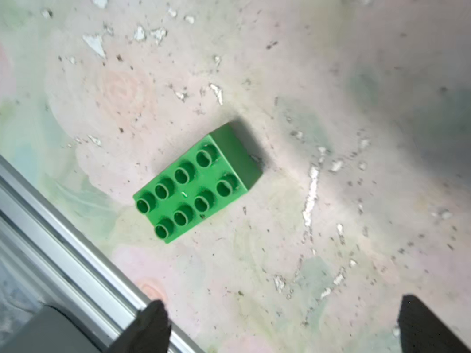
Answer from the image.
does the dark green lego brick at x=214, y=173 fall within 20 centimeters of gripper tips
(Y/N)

Y

